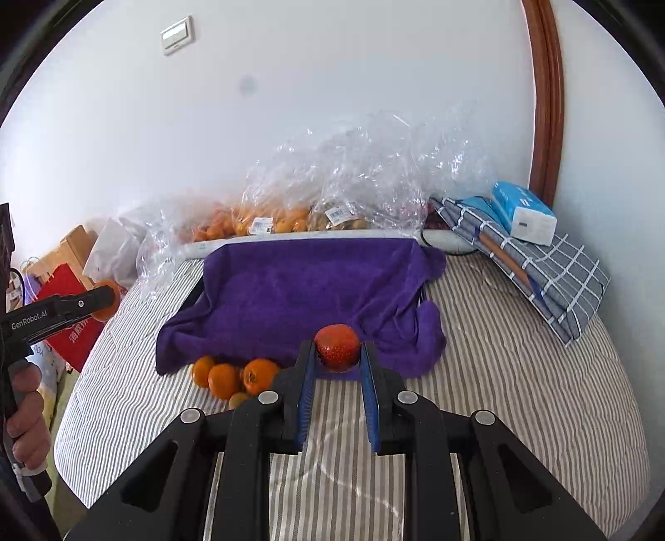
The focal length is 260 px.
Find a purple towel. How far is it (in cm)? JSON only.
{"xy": [299, 291], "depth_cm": 35.4}
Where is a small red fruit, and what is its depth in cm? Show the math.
Location: (338, 348)
Endpoints: (328, 325), (349, 368)
Span in the image = √((349 - 328)² + (368 - 325)²) = 48 px
Actual span ≈ 2.3 cm
Distance from the camera = focal length × actual span / span in the image = 260 × 2.3 / 48 = 12.5 cm
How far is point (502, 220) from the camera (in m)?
0.379
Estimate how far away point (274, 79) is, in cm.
37.9
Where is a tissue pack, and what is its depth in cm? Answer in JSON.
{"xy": [524, 212], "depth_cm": 31.3}
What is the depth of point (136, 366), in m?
0.286
